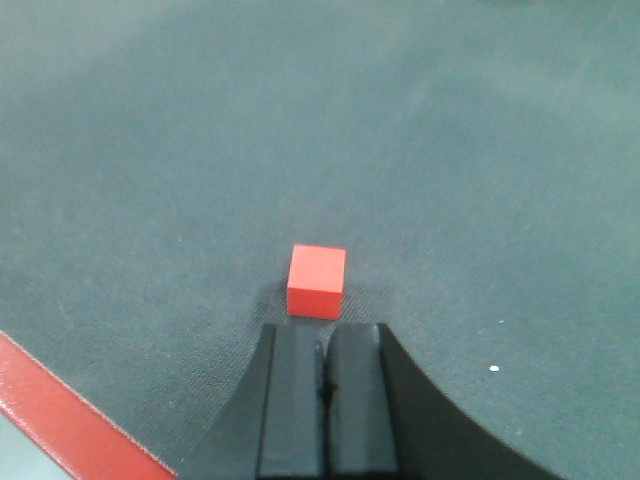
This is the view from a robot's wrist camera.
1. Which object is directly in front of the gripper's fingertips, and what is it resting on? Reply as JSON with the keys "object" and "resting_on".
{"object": "red block", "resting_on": "dark green surface"}
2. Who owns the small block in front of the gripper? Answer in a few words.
Can't tell from the photo.
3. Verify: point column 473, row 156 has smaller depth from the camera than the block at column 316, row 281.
No
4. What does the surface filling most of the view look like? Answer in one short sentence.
It is a flat, dark grey-green surface with a red strip along one edge.
